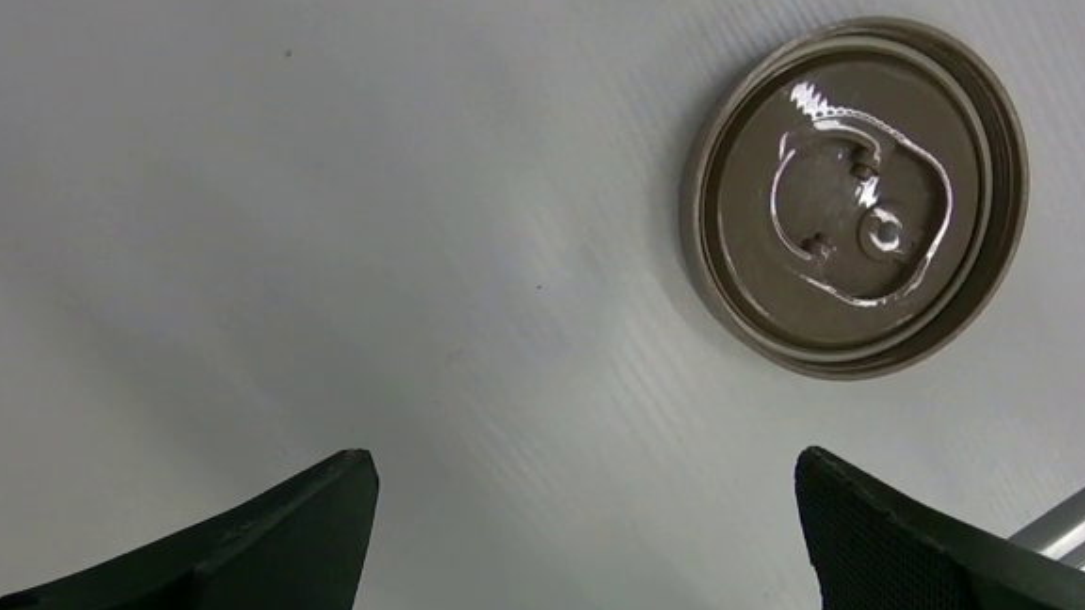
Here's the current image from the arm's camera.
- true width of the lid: 11.5 centimetres.
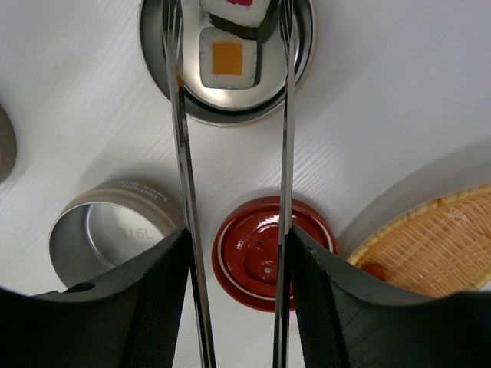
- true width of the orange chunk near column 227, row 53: 2.0 centimetres.
